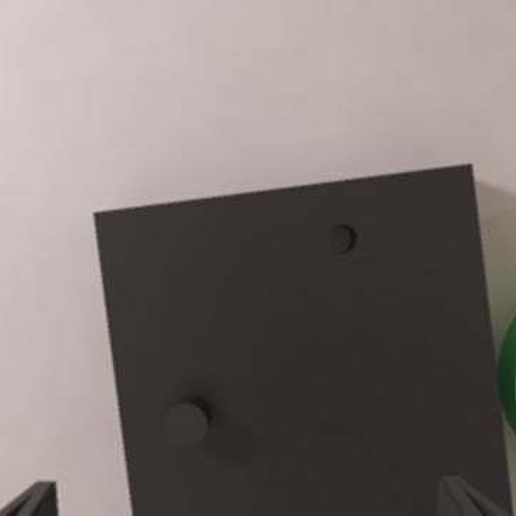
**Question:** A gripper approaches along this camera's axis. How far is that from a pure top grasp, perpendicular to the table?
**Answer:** 4°.

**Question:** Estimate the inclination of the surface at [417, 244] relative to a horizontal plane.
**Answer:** 0°.

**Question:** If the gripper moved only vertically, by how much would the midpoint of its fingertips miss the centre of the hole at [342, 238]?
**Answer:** 6.8 cm.

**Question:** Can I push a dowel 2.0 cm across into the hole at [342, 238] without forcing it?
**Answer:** Nope.

